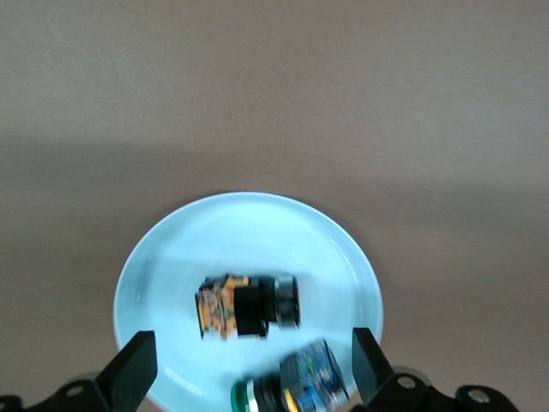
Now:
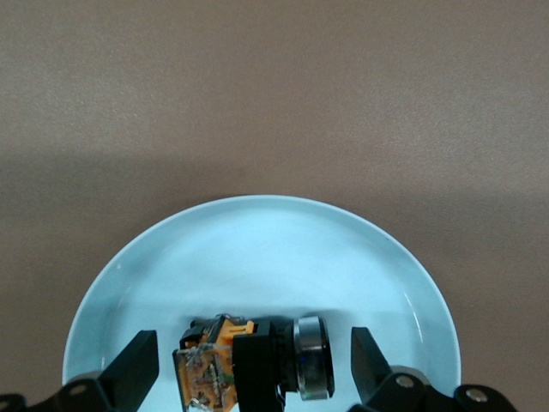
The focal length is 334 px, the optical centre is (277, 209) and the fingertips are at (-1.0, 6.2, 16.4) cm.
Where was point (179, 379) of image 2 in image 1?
[198, 312]
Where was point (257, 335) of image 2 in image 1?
[250, 287]
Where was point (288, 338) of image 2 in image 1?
[271, 289]
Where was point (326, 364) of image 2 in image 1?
[295, 306]
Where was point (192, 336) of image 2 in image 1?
[207, 286]
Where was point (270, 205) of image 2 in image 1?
[254, 199]
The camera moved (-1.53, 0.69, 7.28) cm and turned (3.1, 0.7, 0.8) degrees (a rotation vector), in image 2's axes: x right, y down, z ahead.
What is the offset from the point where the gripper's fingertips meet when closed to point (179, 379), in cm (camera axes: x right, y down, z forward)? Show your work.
Match in image 1: (198, 312)
Lens distortion: small
With the camera's turn undone = (198, 312) rotated by (-3.1, -0.7, -0.8) degrees = (194, 334)
Shift in y = 334 - 379 = -45 px
Pixels from centre = 334 - 209 = 125 px
Depth = (focal length × move down - pixels from centre × move ahead) / shift = (334 × 0.69 - 125 × 7.28) / (-45) = (230.46 - 910) / (-45) = -679.54 / (-45) = 15.1 cm
Right of the camera = (x - centre x) × depth / focal length = (179 - 277) × 15.1 / 334 = -4.4 cm
Down from the camera = (y - centre y) × depth / focal length = (379 - 209) × 15.1 / 334 = 7.7 cm
Offset = (right, down, depth) - fingertips = (-4.4, 7.7, 15.1) - (-1.0, 6.2, 16.4) = (-3.4, 1.5, -1.3) cm
Between the fingers? maybe
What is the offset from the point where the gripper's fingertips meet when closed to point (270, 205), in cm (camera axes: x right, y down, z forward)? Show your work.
Match in image 1: (254, 199)
Lens distortion: small
With the camera's turn undone = (254, 199) rotated by (-3.1, -0.7, -0.8) degrees = (250, 217)
Shift in x = 250 - 270 = -20 px
Pixels from centre = 250 - 277 = -27 px
Depth = (focal length × move right - pixels from centre × move ahead) / shift = (334 × (-1.53) - (-27) × 7.28) / (-20) = (-511.02 - (-196.56)) / (-20) = -314.46 / (-20) = 15.7 cm
Right of the camera = (x - centre x) × depth / focal length = (270 - 277) × 15.7 / 334 = -0.3 cm
Down from the camera = (y - centre y) × depth / focal length = (205 - 209) × 15.7 / 334 = -0.2 cm
Offset = (right, down, depth) - fingertips = (-0.3, -0.2, 15.7) - (-1.0, 6.2, 16.4) = (0.7, -6.4, -0.7) cm
Between the fingers? no
